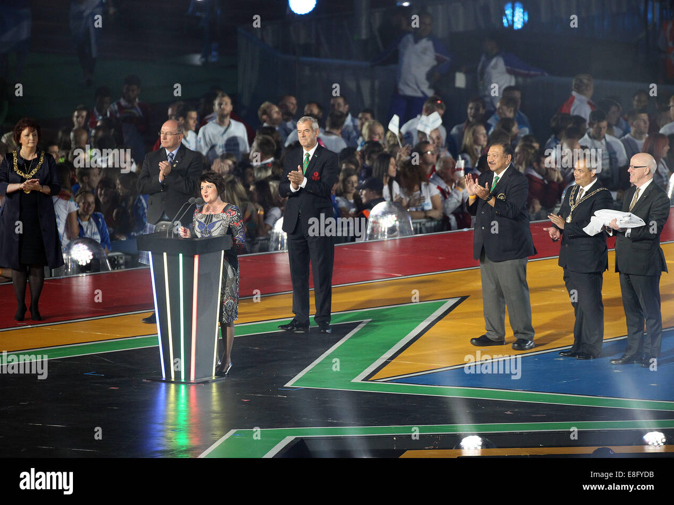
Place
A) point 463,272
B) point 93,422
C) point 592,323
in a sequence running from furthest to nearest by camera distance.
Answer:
point 463,272
point 592,323
point 93,422

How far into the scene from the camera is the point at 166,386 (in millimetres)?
13992

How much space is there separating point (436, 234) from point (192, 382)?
14035 mm

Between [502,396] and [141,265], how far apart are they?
11.8m

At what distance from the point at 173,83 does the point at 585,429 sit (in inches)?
754

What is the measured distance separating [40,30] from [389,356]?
13327mm

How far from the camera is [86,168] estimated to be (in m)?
24.3

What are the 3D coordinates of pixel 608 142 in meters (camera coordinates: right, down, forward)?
(4.48, -1.81, 33.09)

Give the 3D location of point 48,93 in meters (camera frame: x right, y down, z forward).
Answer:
(-4.00, -2.20, 27.78)

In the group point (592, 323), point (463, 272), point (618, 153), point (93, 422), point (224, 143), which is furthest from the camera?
point (618, 153)

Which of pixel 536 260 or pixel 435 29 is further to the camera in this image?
pixel 435 29

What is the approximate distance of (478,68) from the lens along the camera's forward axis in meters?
35.2

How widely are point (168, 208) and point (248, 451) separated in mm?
6296

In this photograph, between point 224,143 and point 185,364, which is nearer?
point 185,364

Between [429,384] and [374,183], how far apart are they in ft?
42.0

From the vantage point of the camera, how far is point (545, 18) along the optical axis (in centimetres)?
3784

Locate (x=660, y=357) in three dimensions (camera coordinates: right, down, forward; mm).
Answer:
(2527, 820, 15672)

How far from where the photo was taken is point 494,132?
24.7 metres

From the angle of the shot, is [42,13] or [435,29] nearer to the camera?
[42,13]

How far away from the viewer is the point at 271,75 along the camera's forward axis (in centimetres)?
3262

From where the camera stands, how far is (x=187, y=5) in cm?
3144

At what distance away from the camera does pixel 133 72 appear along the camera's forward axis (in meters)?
29.4

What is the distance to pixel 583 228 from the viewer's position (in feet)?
49.9
